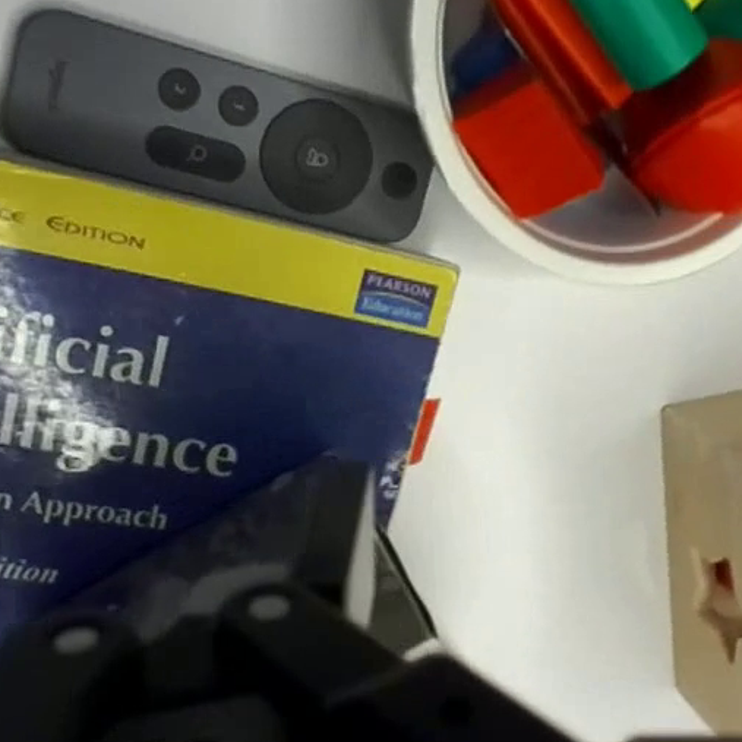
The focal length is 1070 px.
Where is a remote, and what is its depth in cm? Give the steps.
Location: (136, 109)
Opposite edges: (10, 71), (424, 191)
Apparent size = √((424 − 10)² + (191 − 71)²) = 431 px
Actual size ≈ 14.1 cm
Distance from the camera = focal length × actual size ÷ apparent size = 1070 × 14.1 ÷ 431 = 35.0 cm
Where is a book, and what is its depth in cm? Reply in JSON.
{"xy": [98, 346], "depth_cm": 33.0}
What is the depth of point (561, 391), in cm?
43.6
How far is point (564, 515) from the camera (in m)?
0.454
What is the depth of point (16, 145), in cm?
34.2
